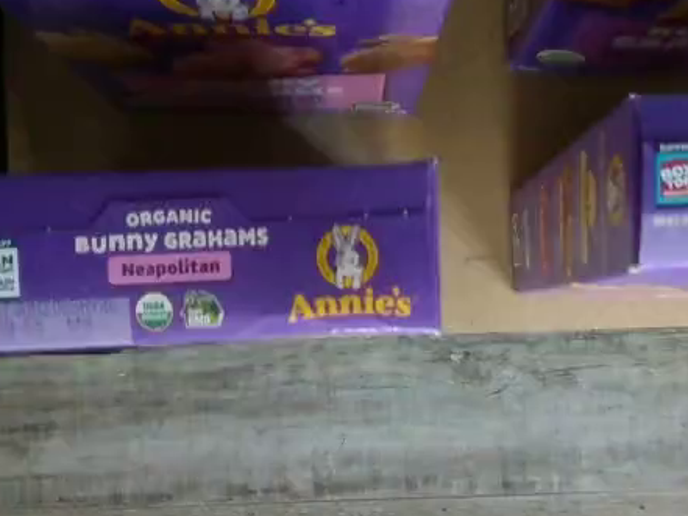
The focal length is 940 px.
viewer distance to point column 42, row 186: 24.0 centimeters.
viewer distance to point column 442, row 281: 43.8 centimeters.
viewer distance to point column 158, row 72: 35.6 centimeters.
